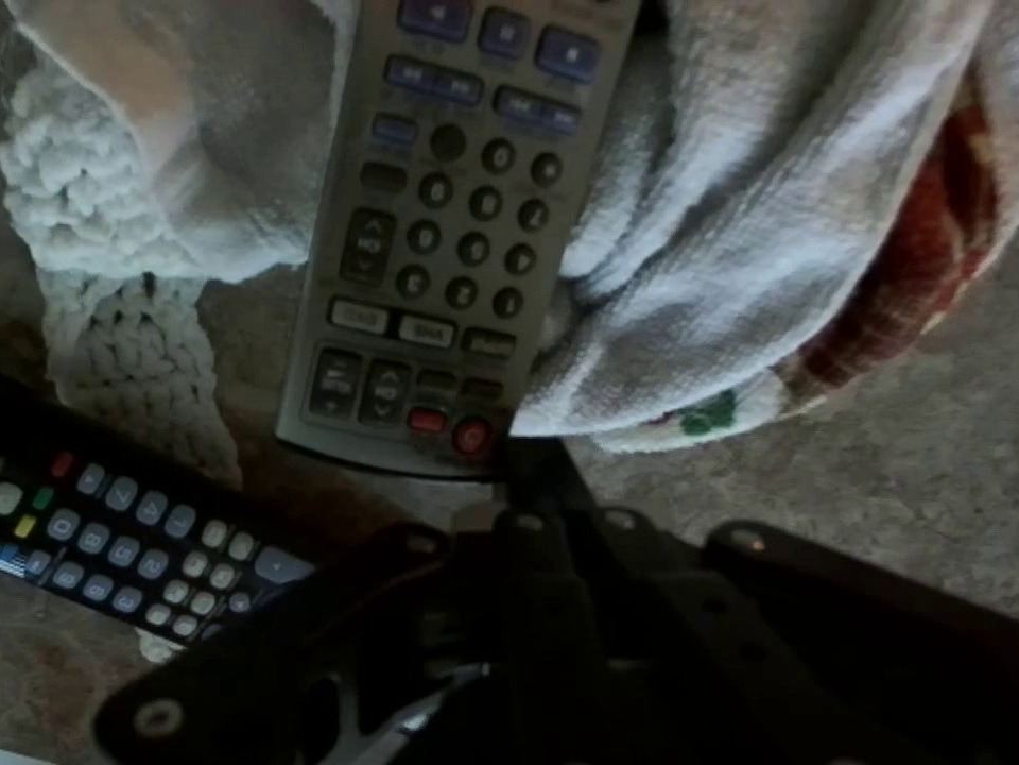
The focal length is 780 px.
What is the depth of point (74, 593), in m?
0.210
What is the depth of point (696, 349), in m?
0.180
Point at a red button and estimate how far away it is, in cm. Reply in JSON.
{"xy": [425, 418], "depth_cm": 15.6}
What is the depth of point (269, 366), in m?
0.223
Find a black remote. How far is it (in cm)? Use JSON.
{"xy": [29, 487], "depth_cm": 19.3}
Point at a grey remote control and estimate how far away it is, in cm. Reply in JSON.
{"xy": [481, 78], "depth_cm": 14.2}
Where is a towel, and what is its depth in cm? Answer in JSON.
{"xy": [788, 232], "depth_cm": 15.8}
